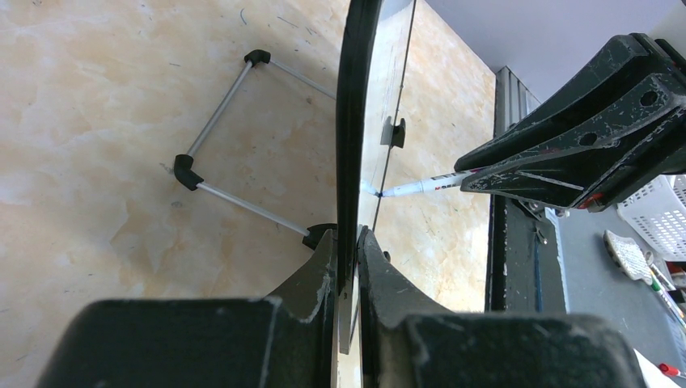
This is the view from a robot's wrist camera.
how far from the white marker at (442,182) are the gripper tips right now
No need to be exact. 5 in, roughly.
